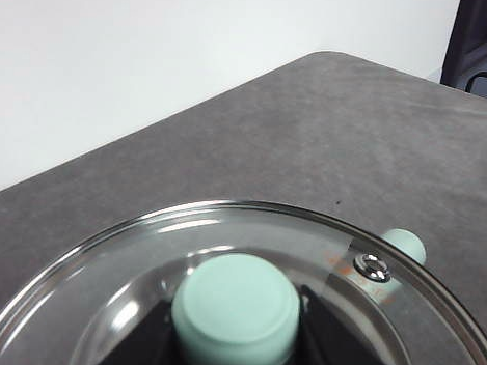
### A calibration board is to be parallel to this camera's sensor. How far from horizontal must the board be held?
53 degrees

